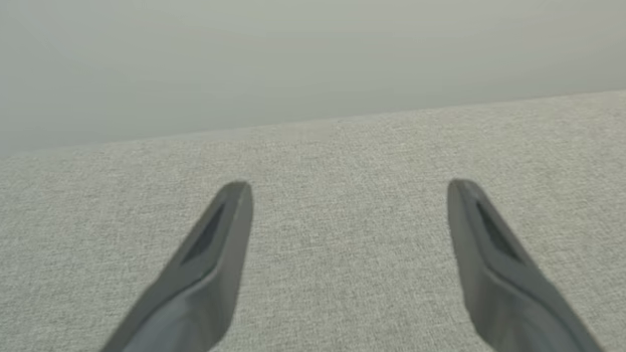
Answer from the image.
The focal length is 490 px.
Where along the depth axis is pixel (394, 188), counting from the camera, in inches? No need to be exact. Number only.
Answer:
12
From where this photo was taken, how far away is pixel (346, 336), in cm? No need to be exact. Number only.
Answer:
21
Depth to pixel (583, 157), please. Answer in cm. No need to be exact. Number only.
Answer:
32
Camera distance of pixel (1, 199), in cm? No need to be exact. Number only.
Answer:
32
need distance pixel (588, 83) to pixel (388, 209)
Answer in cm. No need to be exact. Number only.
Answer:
55
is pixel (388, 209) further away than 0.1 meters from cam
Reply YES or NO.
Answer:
YES
